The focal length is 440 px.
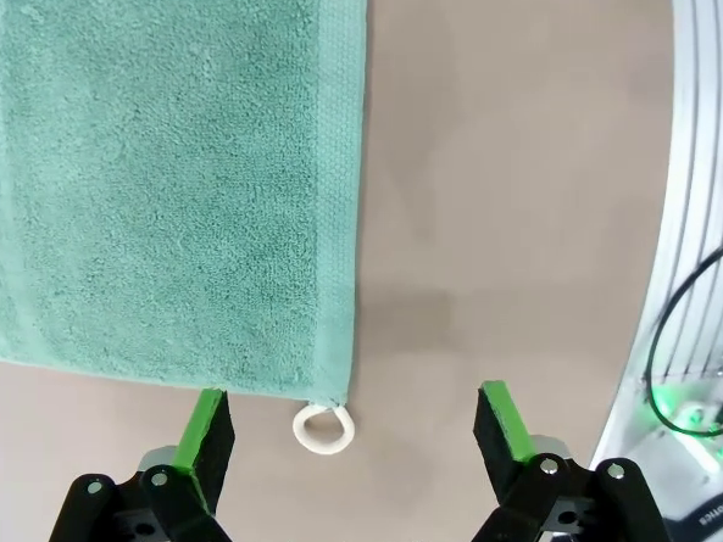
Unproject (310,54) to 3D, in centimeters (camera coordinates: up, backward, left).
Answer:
(8.0, -14.9, 1.9)

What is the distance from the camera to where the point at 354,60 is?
15.0 cm

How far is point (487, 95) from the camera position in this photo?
153 mm

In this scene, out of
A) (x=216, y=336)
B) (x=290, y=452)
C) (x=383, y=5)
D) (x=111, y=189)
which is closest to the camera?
(x=383, y=5)

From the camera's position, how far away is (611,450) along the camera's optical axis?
0.389 meters

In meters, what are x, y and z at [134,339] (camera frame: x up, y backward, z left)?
(-0.032, -0.190, 0.108)

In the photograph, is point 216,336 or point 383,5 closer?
point 383,5

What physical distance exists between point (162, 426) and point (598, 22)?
11.03 inches

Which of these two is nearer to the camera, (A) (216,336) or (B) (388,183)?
(B) (388,183)

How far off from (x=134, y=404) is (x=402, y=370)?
0.461 feet

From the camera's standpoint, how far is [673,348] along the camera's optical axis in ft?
1.152

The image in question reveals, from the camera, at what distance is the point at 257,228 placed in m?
0.172

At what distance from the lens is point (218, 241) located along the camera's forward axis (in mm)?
174

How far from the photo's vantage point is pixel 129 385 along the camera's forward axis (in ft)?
0.657

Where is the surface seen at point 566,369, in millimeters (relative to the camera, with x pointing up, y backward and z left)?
(-47, -194, -99)

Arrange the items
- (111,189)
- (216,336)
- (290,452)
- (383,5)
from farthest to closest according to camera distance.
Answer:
(290,452), (216,336), (111,189), (383,5)

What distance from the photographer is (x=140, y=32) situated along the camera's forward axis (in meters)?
0.144

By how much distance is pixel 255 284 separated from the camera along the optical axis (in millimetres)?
180

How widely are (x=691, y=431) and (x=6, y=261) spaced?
568 mm

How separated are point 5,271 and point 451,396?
23.7 centimetres

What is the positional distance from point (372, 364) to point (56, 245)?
0.159 metres

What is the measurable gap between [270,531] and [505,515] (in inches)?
8.29

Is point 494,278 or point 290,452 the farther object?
point 290,452
